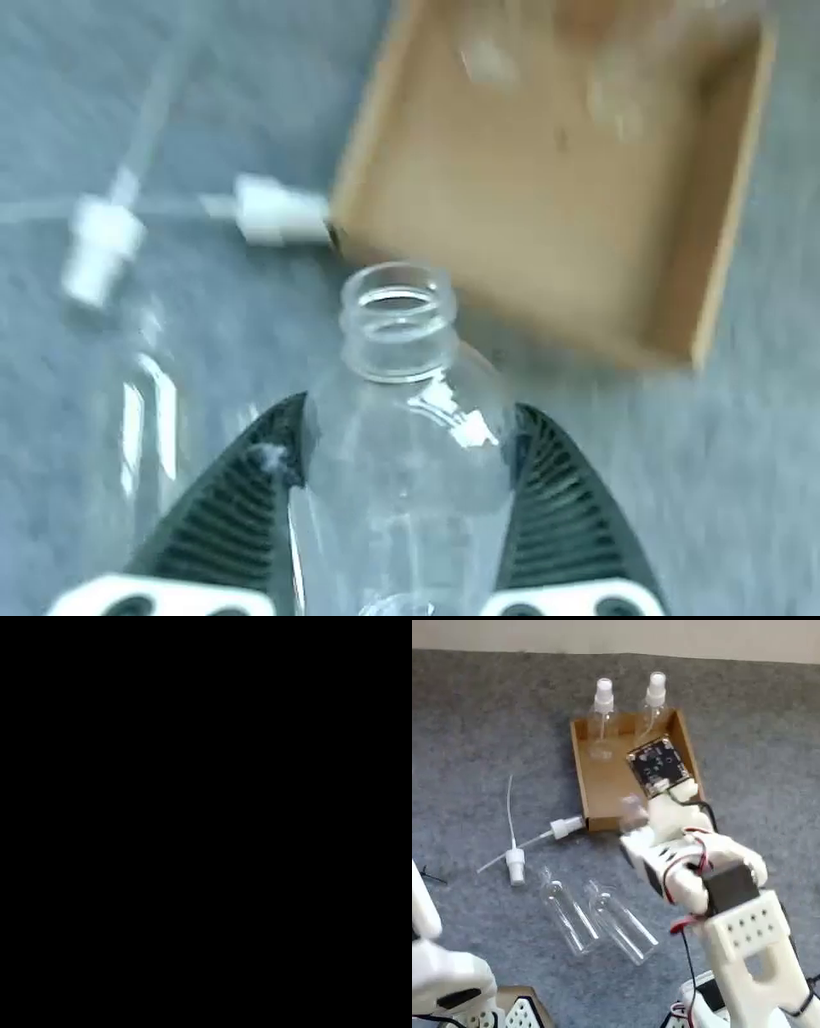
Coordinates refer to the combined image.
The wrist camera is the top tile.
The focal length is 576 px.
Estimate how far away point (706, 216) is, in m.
0.252
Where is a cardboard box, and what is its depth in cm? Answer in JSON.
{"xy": [551, 218], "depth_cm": 27.6}
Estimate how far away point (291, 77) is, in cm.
28.4
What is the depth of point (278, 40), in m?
0.288
